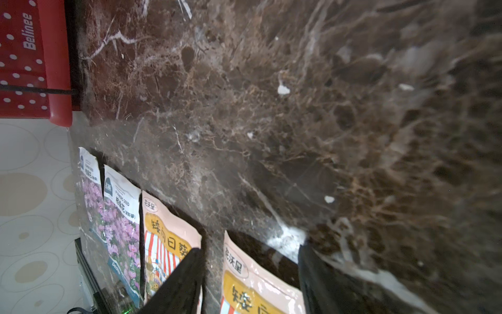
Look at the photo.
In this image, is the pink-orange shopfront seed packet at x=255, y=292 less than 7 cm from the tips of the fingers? Yes
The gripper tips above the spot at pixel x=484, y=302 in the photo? Yes
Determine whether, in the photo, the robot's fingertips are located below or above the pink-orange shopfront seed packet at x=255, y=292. Above
